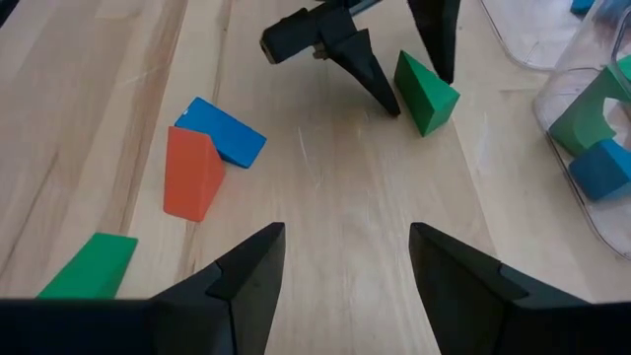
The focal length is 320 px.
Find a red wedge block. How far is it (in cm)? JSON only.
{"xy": [195, 171], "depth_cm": 20.2}
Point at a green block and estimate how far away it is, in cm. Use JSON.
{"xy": [430, 98], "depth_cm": 22.1}
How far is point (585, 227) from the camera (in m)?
0.202
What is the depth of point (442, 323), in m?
0.084
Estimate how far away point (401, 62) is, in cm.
24.8
